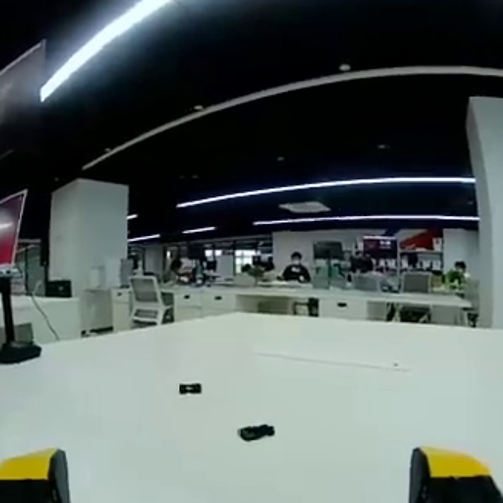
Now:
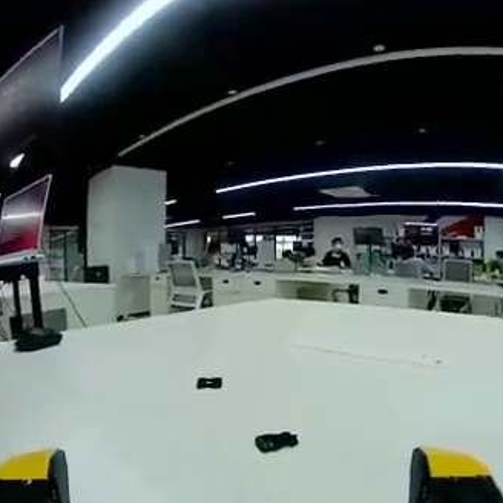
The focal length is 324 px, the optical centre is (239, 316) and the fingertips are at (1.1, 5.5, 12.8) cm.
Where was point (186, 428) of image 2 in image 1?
[171, 432]
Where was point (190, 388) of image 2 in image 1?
[173, 394]
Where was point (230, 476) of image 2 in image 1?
[216, 478]
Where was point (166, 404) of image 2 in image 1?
[151, 409]
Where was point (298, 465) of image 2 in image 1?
[282, 466]
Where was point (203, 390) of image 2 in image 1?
[184, 395]
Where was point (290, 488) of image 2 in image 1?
[276, 488]
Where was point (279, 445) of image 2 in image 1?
[260, 441]
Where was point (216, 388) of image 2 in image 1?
[197, 394]
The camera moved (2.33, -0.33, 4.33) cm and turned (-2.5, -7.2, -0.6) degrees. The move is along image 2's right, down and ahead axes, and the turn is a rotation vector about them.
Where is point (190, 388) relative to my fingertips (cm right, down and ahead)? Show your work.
In image 1: (173, 394)
Lens distortion: small
Without the rotation = (173, 394) rotated by (2.5, 7.2, 0.6) degrees = (214, 377)
Disparity in x = 214 - 190 = 24 px
Pixels from centre = 214 - 239 = -25 px
Depth = (focal length * move right - pixels from centre * move ahead) / disparity = (324 * 2.33 - (-25) * 4.33) / 24 = (754.92 - (-108.25)) / 24 = 863.17 / 24 = 36.0 cm
Right of the camera: about -5.5 cm
Down from the camera: about 8.3 cm
Offset = (right, down, depth) - fingertips = (-5.5, 8.3, 36.0) - (1.1, 5.5, 12.8) = (-6.6, 2.8, 23.2) cm
Between the fingers? no
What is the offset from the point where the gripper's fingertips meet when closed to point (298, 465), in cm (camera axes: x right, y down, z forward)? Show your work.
In image 1: (282, 466)
Lens distortion: too large to triangulate
Depth: about 21.7 cm
Right of the camera: about 4.3 cm
Down from the camera: about 10.9 cm
Offset = (right, down, depth) - fingertips = (4.3, 10.9, 21.7) - (1.1, 5.5, 12.8) = (3.2, 5.4, 8.9) cm
Between the fingers? no
